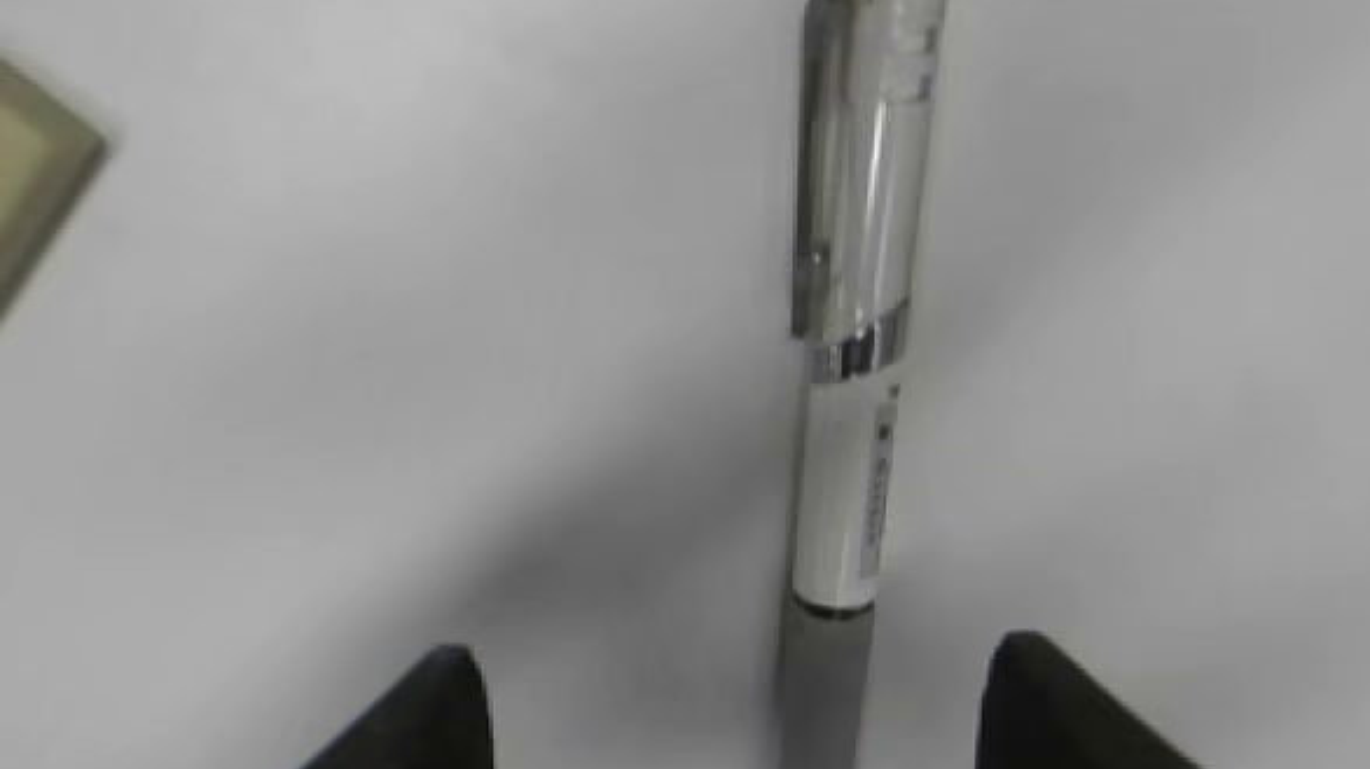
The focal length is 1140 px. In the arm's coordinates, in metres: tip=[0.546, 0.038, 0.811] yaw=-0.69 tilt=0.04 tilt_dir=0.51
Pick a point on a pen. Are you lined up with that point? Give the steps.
Pen: pixel (875, 24)
Where the gripper would land: (732, 562)
Gap right in the picture: about 0.016 m
Gap up in the picture: about 0.069 m
Picture right, in the arm's axes = (cos(yaw), sin(yaw)) = (cos(-0.69), sin(-0.69)) = (0.771, -0.637)
Picture up, in the arm's axes = (-sin(yaw), cos(yaw)) = (0.637, 0.771)
Move = gap right * picture right + gap up * picture up = 0.016 * (0.771, -0.637) + 0.069 * (0.637, 0.771) = (0.056, 0.043) m
Target = tip + move = (0.546, 0.038) + (0.056, 0.043) = (0.602, 0.081) m
Distance to move = sqrt(0.056^2 + 0.043^2) = 0.071 m
Lined up (within 0.02 m)? 0.071 >= 0.02, so no
